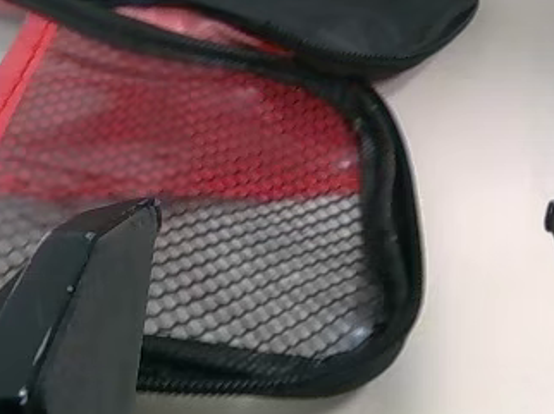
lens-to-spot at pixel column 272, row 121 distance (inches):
8
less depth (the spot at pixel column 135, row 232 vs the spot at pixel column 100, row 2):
spot at pixel column 135, row 232
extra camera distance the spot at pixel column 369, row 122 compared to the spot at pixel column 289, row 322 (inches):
2
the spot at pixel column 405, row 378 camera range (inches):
6
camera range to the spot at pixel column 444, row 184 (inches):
8
